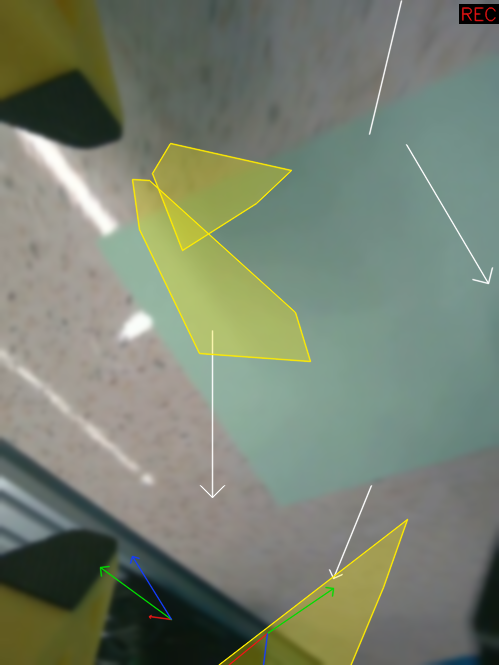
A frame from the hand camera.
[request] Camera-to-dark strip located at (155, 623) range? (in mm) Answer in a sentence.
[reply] It's 311 mm away.
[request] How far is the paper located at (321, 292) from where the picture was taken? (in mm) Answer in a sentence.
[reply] It's 163 mm away.
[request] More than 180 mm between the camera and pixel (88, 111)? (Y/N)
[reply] N
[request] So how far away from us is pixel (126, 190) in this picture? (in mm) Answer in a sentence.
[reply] I'd say 138 mm.
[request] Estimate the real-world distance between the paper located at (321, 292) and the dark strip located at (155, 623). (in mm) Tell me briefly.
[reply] Straight line: 303 mm.
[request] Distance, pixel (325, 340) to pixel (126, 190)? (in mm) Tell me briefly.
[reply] Around 100 mm.
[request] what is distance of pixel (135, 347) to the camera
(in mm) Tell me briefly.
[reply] 176 mm, roughly.
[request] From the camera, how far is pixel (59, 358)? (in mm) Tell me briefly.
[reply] Estimated at 178 mm.
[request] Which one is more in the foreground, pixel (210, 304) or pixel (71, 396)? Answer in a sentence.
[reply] Pixel (210, 304) is closer to the camera.
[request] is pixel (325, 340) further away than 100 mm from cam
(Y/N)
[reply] Y
